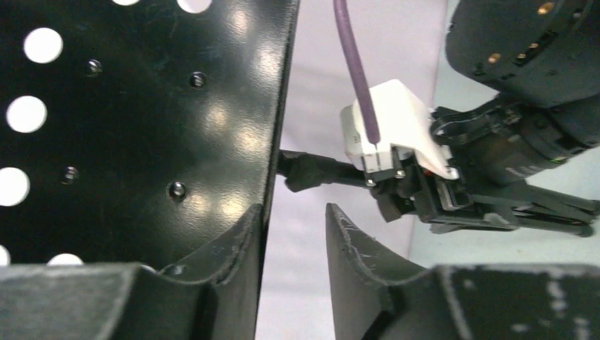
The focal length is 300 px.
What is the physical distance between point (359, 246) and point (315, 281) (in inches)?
22.50

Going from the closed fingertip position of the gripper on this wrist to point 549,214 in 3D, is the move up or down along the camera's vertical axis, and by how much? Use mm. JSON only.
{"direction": "down", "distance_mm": 32}

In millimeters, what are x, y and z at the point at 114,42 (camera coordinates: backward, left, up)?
(-173, 107, 74)

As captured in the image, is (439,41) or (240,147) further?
(439,41)

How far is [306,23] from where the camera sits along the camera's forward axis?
62.4cm

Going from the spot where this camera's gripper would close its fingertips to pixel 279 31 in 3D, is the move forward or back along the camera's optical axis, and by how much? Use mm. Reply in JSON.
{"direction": "forward", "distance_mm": 24}

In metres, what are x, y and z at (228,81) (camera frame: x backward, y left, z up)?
(-0.171, 0.041, 0.051)

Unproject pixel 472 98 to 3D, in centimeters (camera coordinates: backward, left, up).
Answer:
(-60.3, -34.3, 14.5)

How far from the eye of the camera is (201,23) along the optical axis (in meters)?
0.174

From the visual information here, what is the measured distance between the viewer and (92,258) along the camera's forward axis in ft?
0.519

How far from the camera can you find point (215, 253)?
86mm

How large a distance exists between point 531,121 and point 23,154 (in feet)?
0.938

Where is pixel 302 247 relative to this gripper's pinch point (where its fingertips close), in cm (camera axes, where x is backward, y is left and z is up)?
(-46.6, -0.4, -13.6)

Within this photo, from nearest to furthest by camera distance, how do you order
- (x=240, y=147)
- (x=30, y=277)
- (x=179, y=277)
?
1. (x=30, y=277)
2. (x=179, y=277)
3. (x=240, y=147)

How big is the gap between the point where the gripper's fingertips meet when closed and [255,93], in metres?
0.069

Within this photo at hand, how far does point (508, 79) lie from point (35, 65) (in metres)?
0.248

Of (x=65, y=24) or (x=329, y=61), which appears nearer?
(x=65, y=24)

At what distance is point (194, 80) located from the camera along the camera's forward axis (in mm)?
171

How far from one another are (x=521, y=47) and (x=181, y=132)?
16.4 centimetres

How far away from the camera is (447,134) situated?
0.643 feet

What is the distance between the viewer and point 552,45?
4.67 inches

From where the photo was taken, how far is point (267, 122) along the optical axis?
0.547 ft

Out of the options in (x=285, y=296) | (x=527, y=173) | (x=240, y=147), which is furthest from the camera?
(x=285, y=296)

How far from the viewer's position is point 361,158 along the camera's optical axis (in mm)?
190

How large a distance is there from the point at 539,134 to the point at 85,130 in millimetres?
257

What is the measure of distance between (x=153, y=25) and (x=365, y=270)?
0.591ft

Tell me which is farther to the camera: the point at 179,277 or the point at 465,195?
the point at 465,195
